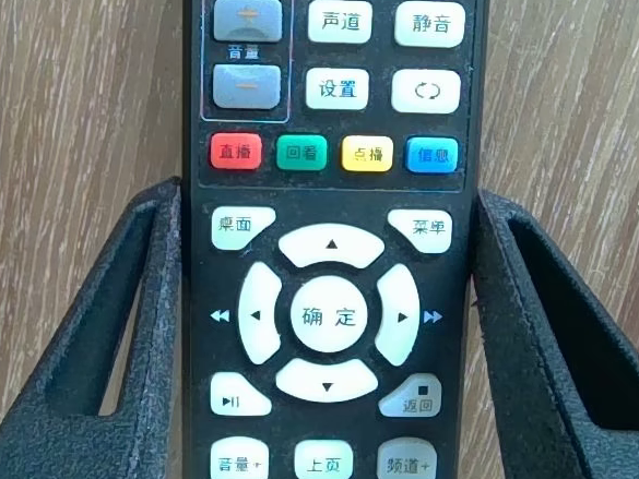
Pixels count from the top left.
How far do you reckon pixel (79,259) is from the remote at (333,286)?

Roughly 0.062 m.

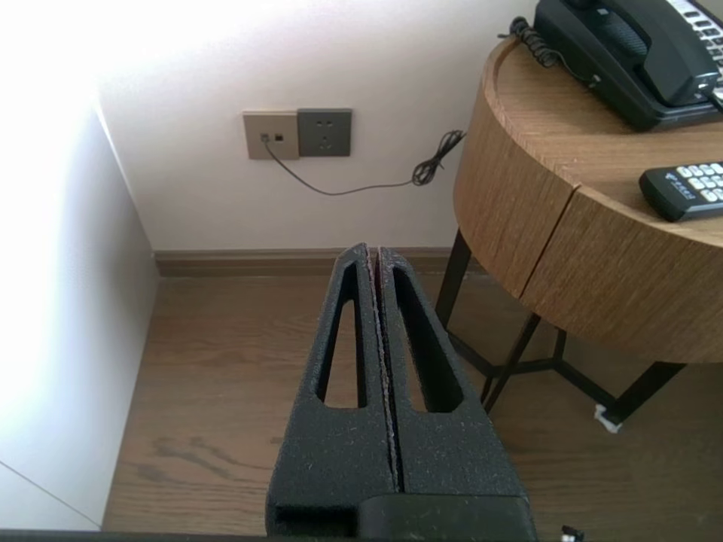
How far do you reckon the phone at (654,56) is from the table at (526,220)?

Roughly 0.177 m.

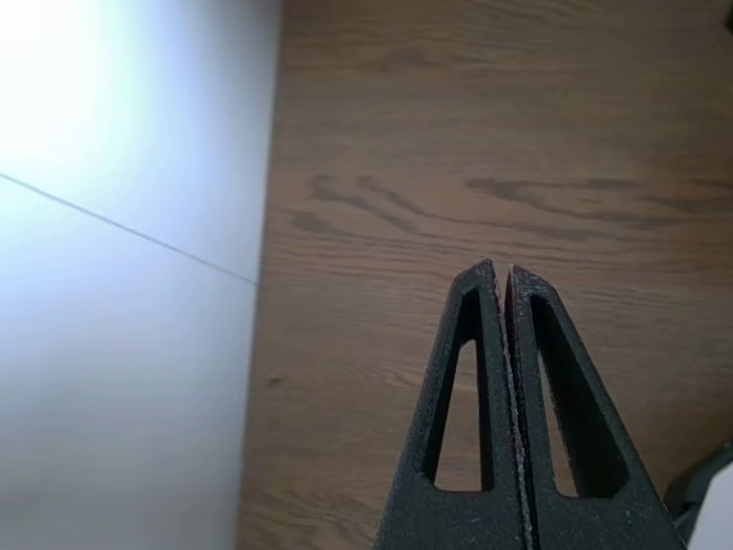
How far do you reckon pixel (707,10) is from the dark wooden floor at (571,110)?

Roughly 0.202 m.

